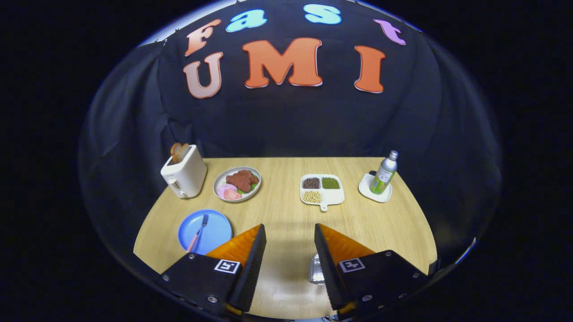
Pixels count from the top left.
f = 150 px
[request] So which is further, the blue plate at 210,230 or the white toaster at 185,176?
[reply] The white toaster
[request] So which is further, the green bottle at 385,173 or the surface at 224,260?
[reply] The green bottle at 385,173
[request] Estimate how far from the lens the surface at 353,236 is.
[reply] About 34.5cm
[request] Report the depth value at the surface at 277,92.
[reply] About 56.1cm
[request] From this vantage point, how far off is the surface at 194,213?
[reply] About 39.1cm
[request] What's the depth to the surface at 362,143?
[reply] About 66.6cm
